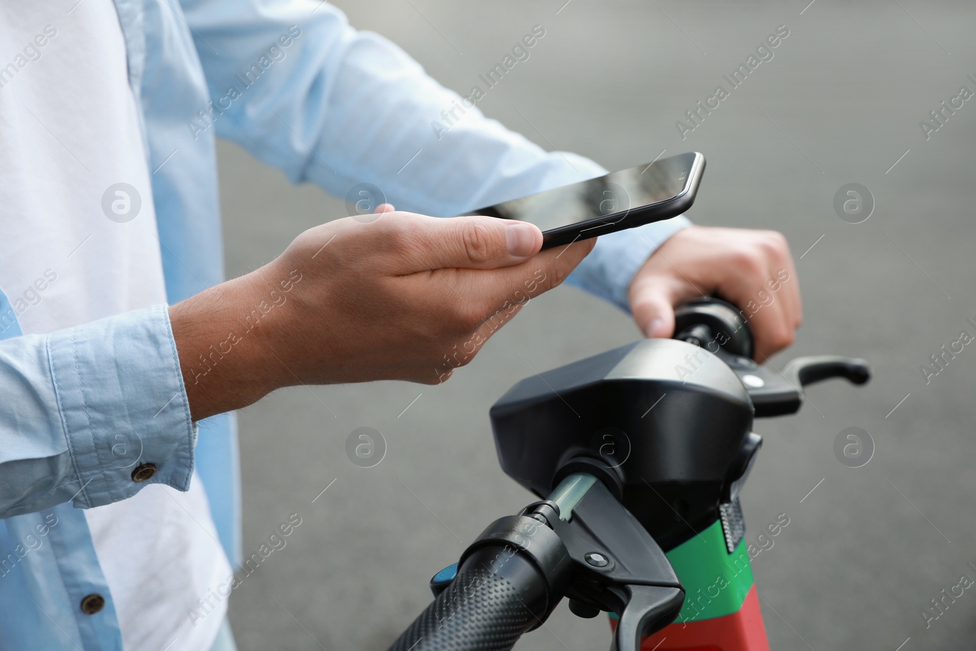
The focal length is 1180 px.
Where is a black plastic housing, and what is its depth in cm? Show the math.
Pixel: (634, 431)
Edges: (491, 415), (745, 440)
Size in the image = sqrt((745 - 491)^2 + (440 - 415)^2) = 255 px
Real size: about 11.4 cm
Depth = focal length * real size / size in the image = 1180 * 11.4 / 255 = 52.8 cm
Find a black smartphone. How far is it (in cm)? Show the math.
Pixel: (608, 200)
Edges: (466, 214), (700, 179)
Size in the image = sqrt((700 - 466)^2 + (214 - 179)^2) = 237 px
Real size: about 10.9 cm
Depth = focal length * real size / size in the image = 1180 * 10.9 / 237 = 54.3 cm
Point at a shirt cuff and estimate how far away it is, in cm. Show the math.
Pixel: (122, 405)
Edges: (112, 317), (134, 493)
Size in the image = sqrt((134 - 112)^2 + (493 - 317)^2) = 177 px
Real size: about 7.6 cm
Depth = focal length * real size / size in the image = 1180 * 7.6 / 177 = 50.7 cm
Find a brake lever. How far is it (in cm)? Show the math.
Pixel: (790, 380)
Edges: (744, 385), (868, 370)
Size in the image = sqrt((868 - 744)^2 + (385 - 370)^2) = 125 px
Real size: about 6.7 cm
Depth = focal length * real size / size in the image = 1180 * 6.7 / 125 = 63.2 cm
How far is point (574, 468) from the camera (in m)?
0.519
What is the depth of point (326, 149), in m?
0.765
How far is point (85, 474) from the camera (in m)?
0.516
